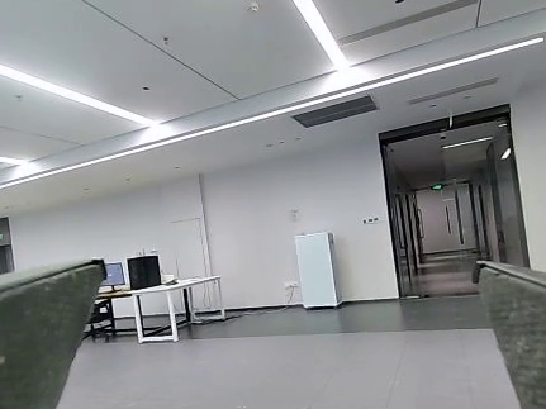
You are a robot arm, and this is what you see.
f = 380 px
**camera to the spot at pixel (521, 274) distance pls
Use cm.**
7.3 cm

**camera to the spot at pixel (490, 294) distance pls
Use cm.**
8.4 cm

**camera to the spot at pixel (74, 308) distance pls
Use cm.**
8.3 cm

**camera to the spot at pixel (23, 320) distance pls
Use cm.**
6.7 cm

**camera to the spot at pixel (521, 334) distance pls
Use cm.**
7.2 cm

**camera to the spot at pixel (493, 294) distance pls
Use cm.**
8.3 cm

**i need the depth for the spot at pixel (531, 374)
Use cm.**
6.8 cm

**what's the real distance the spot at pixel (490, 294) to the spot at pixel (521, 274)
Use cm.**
1.3 cm

